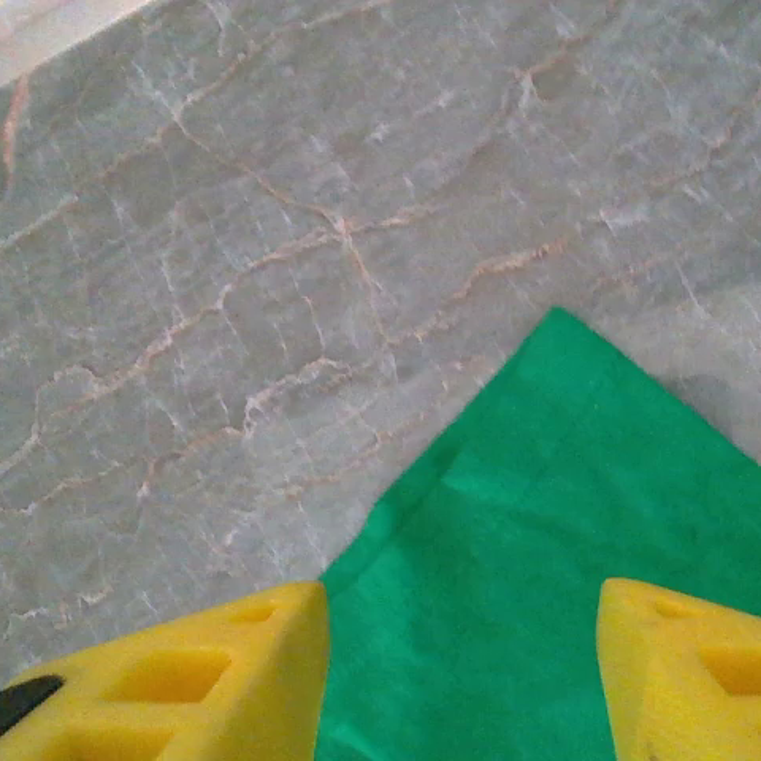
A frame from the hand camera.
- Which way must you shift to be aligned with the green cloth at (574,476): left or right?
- Right
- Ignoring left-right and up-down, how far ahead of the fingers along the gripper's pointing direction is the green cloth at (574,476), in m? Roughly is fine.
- Roughly 0.07 m
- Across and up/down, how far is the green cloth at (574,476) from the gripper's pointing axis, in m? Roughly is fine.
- 0.03 m to the right, 0.02 m down
